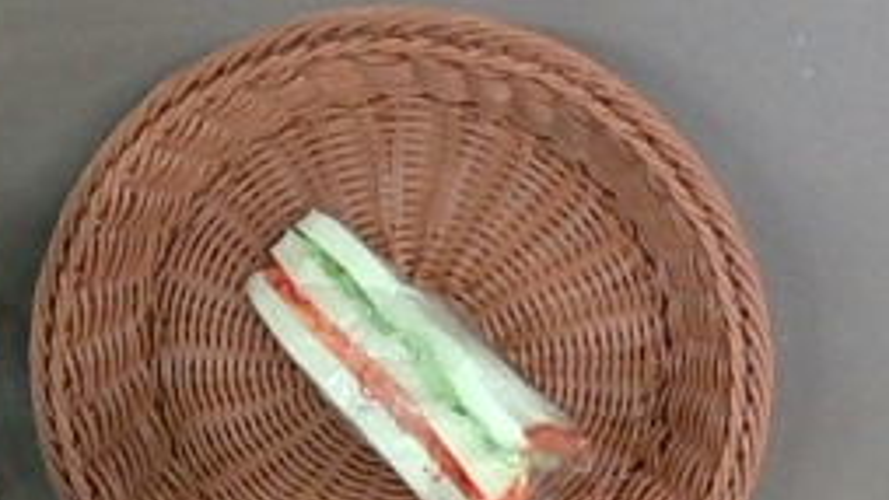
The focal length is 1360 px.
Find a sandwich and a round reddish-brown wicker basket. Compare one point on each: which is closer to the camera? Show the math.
Sandwich: at (411, 375), depth: about 49.3 cm
Round reddish-brown wicker basket: at (162, 491), depth: about 57.7 cm
Compare the depths: 49.3 < 57.7
Answer: sandwich
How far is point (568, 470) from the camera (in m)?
0.583
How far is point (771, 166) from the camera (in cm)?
57.2
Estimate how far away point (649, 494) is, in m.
0.578
